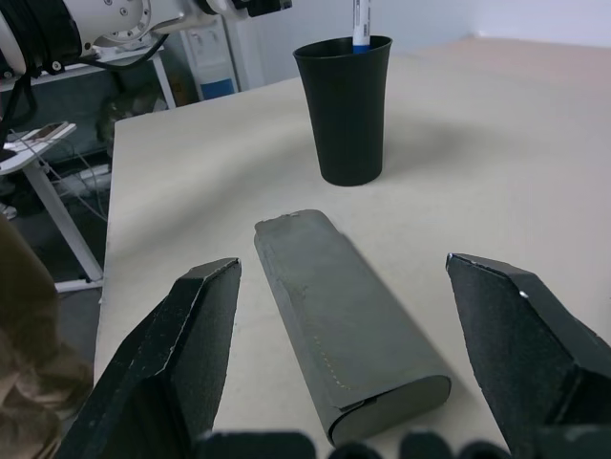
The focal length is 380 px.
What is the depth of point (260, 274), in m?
0.253
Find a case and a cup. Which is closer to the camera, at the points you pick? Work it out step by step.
Case: pixel (348, 326), depth ≈ 17.0 cm
Cup: pixel (348, 107), depth ≈ 28.9 cm
Comparison: 17.0 < 28.9
Answer: case
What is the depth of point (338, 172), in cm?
32.3
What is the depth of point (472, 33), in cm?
76.1
